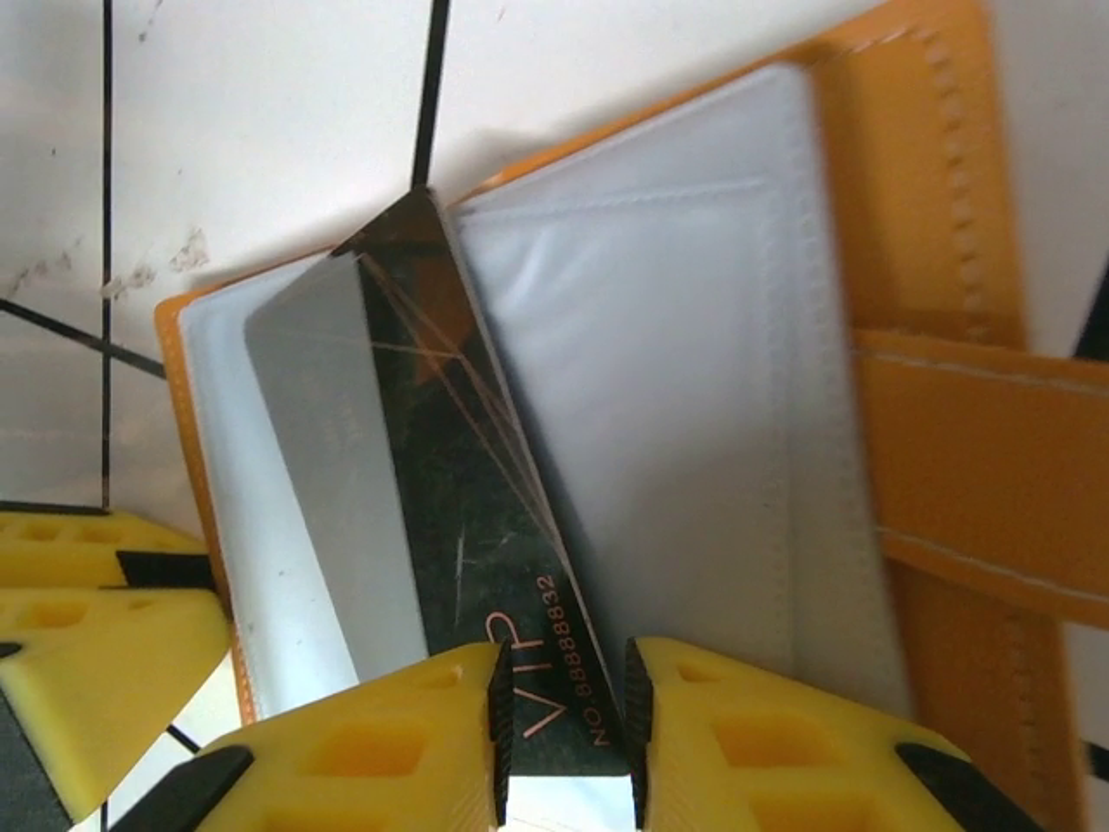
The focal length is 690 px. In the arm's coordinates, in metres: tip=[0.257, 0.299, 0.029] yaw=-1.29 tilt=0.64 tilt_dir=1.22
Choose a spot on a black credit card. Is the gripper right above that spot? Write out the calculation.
Black credit card: pixel (460, 522)
Going straight down, the gripper lands at: (570, 674)
Error right in the image ≈ -0.018 m
Error up in the image ≈ 0.020 m
Image right, in the arm's axes = (cos(yaw), sin(yaw)) = (cos(-1.29), sin(-1.29)) = (0.277, -0.961)
Image up, in the arm's axes = (-sin(yaw), cos(yaw)) = (0.961, 0.277)
Move = error right · image right + error up · image up = -0.018 · (0.277, -0.961) + 0.020 · (0.961, 0.277) = (0.014, 0.023) m
New position = tip + move = (0.257, 0.299) + (0.014, 0.023) = (0.271, 0.322) m
Length of the move = √(0.014² + 0.023²) = 0.027 m
Lined up (within 0.02 m)? 0.027 ≥ 0.02, so no
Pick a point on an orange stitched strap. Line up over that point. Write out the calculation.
Orange stitched strap: pixel (969, 470)
Going straight down, the gripper lands at: (570, 674)
Error right in the image ≈ 0.046 m
Error up in the image ≈ 0.032 m
Image right, in the arm's axes = (cos(yaw), sin(yaw)) = (cos(-1.29), sin(-1.29)) = (0.277, -0.961)
Image up, in the arm's axes = (-sin(yaw), cos(yaw)) = (0.961, 0.277)
Move = error right · image right + error up · image up = 0.046 · (0.277, -0.961) + 0.032 · (0.961, 0.277) = (0.043, -0.035) m
New position = tip + move = (0.257, 0.299) + (0.043, -0.035) = (0.300, 0.264) m
Length of the move = √(0.043² + (-0.035)²) = 0.055 m
Lined up before moving (within 0.02 m)? 0.055 ≥ 0.02, so no
